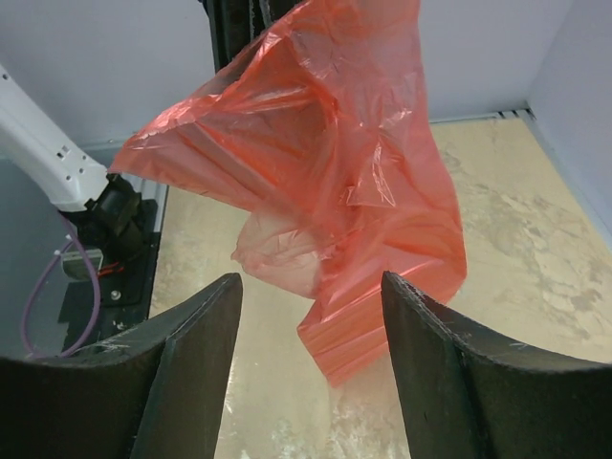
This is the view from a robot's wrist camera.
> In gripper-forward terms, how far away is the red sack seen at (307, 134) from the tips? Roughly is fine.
2 cm ahead.
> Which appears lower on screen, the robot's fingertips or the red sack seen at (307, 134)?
In the 2D image, the robot's fingertips appear lower than the red sack seen at (307, 134).
